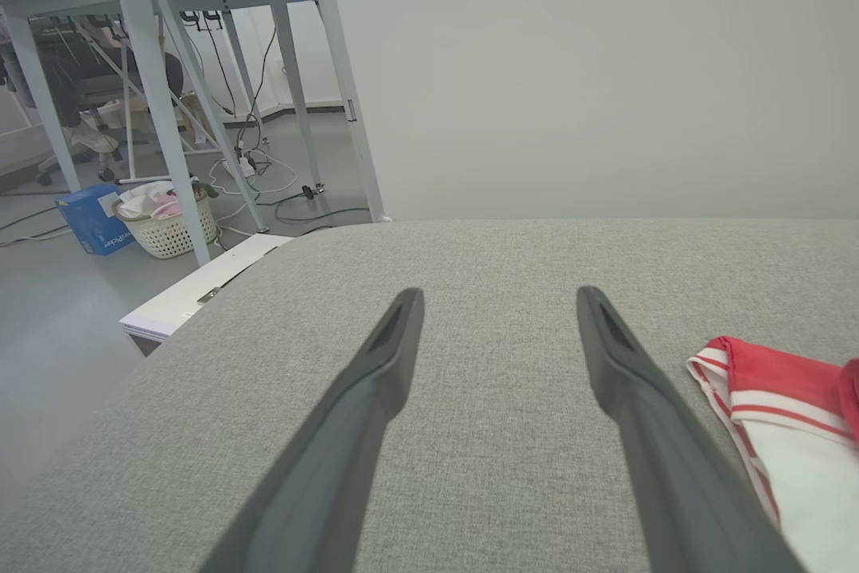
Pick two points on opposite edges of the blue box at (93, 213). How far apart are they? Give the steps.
Physical span ≈ 23.1 cm
Endpoints: (84, 188), (109, 253)
Apparent span = √((109 − 84)² + (253 − 188)²) = 70 px
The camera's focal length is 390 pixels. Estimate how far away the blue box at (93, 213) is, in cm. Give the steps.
Depth = focal length × physical span / apparent span = 390 × 23.1 / 70 = 128.7 cm
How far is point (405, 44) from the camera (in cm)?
57.7
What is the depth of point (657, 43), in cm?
51.6
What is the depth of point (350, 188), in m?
1.616
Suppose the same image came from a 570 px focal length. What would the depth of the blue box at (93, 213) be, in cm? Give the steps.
Depth = focal length × physical span / apparent span = 570 × 23.1 / 70 = 188.1 cm
